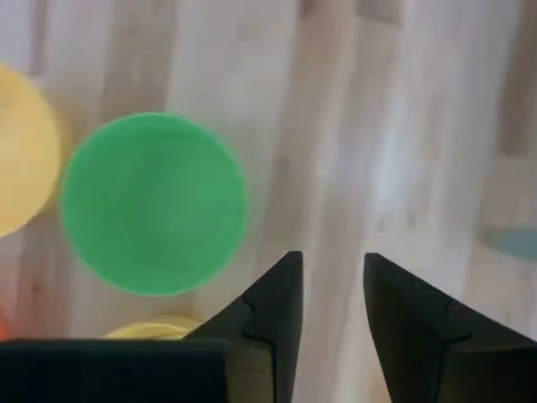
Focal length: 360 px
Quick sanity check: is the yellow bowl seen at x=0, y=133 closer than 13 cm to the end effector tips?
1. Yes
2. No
2
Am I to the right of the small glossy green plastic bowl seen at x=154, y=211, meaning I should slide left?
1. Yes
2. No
1
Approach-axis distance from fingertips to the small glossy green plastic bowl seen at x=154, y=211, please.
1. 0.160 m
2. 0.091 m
1
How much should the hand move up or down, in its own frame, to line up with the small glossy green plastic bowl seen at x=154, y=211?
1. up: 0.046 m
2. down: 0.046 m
2
